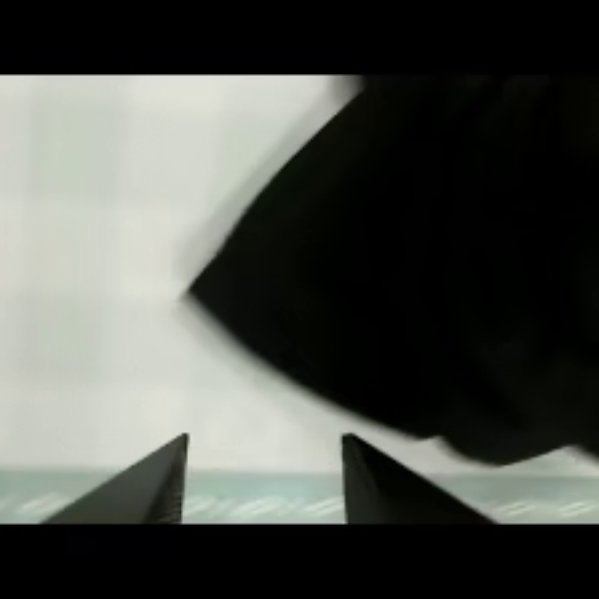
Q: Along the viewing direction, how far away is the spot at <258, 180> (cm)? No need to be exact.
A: 29 cm or so.
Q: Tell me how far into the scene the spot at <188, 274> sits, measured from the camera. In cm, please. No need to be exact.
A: I'd say 30 cm.
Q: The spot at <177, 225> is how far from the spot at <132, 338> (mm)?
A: Somewhere around 59 mm.
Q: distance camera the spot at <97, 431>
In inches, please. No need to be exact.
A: Around 12 in.
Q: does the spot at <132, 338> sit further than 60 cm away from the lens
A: No.
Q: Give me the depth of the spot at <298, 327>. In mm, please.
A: It's roughly 307 mm from the lens.
